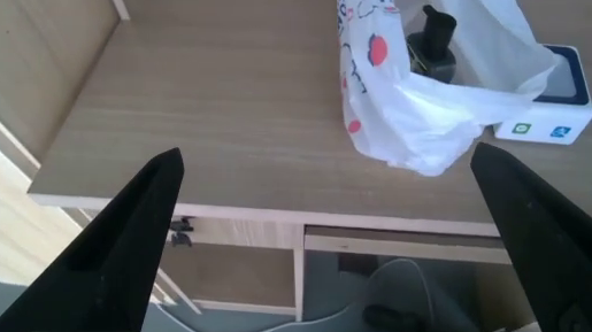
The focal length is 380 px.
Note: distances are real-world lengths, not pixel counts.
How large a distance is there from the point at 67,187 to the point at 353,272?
819mm

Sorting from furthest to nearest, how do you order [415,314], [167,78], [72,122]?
[415,314] → [167,78] → [72,122]

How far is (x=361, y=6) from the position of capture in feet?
1.207

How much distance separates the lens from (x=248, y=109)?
49.7cm

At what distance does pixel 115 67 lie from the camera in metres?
0.538

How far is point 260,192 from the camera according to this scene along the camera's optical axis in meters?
0.423

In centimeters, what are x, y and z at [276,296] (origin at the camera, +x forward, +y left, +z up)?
(92.7, 5.2, -32.2)

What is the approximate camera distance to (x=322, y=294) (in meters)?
1.034

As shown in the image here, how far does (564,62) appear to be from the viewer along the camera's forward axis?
0.466 meters

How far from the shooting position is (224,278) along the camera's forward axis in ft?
3.108

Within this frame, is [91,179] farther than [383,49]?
Yes

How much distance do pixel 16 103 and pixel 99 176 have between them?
12.8 centimetres

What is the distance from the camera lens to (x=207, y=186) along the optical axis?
426 millimetres

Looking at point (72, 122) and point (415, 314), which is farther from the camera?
point (415, 314)

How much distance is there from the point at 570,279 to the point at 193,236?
1.544ft

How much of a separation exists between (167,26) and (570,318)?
627mm

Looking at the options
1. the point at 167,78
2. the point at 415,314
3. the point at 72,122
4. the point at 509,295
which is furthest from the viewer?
the point at 415,314

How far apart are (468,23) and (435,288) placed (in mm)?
807

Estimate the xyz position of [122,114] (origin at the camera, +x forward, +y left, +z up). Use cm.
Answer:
(48.6, 22.6, 6.7)

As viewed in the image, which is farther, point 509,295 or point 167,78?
point 509,295

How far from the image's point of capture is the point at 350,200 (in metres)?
0.420

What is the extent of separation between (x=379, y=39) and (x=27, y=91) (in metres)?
0.409

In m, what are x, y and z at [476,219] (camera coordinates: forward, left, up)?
(0.411, -0.192, -0.058)
